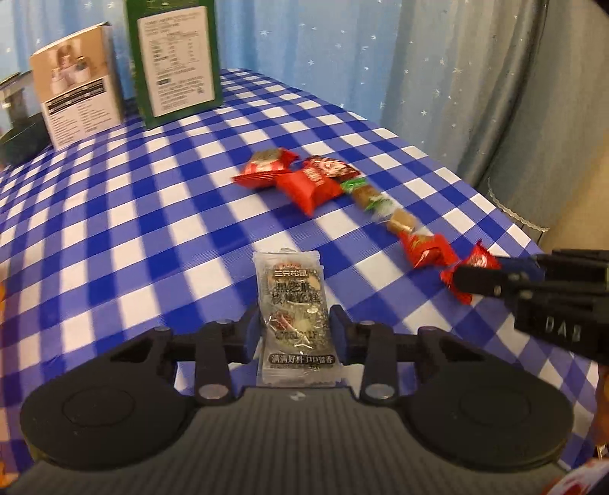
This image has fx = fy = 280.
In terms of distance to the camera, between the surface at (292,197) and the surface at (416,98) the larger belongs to the surface at (416,98).
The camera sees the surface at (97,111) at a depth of 341 mm.
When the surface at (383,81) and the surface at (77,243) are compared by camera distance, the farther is the surface at (383,81).
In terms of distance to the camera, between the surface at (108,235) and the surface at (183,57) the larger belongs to the surface at (183,57).
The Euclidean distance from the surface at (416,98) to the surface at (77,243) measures 966 mm.
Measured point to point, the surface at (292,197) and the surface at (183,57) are 279 mm apart.
